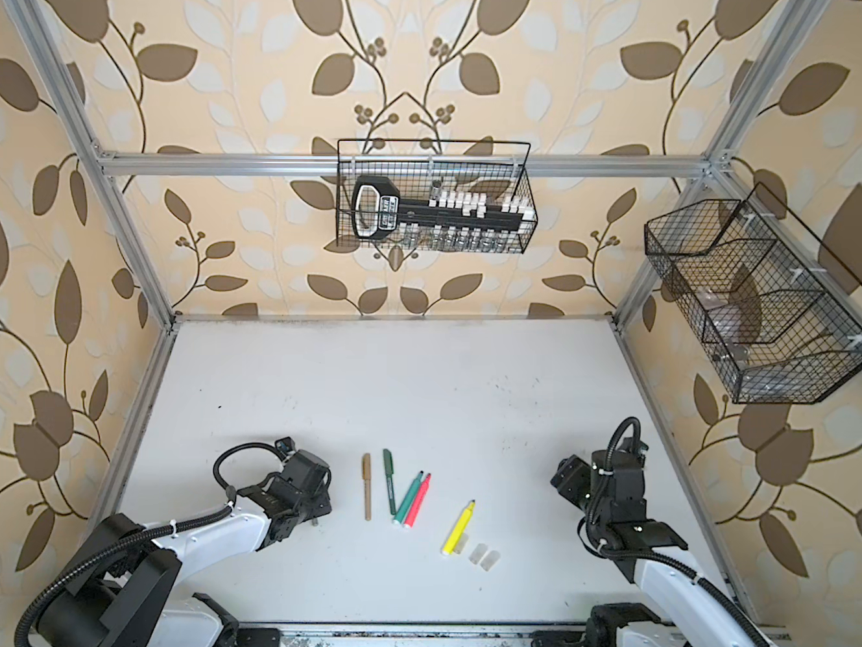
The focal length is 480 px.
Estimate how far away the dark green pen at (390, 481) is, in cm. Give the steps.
Endpoints: (387, 449), (393, 513)
Actual span ~ 12.8 cm
Span in pixels = sqrt((393 - 387)**2 + (513 - 449)**2) = 64 px
Distance = focal length * actual span / span in pixels = 480 * 12.8 / 64 = 96.0 cm
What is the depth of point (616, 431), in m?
0.659
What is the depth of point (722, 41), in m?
0.785
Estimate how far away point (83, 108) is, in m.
0.874
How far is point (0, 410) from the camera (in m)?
0.718
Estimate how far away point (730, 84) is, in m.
0.835
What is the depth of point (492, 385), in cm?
109.5
